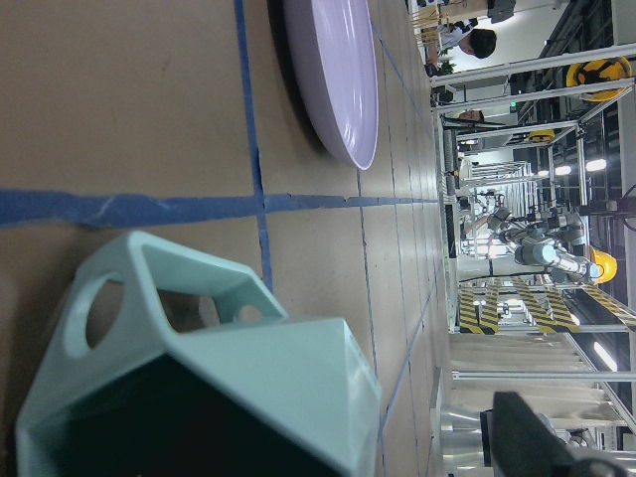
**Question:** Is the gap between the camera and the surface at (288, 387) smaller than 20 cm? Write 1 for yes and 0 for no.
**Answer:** 1

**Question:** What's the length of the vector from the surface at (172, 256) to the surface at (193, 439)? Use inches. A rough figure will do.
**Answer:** 2

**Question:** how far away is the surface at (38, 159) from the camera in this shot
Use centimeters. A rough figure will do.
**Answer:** 12

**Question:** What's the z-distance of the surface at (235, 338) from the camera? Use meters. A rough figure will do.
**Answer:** 0.11

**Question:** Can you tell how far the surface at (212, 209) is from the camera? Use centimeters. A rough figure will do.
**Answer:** 20

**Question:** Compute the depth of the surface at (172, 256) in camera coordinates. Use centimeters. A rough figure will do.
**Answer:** 14

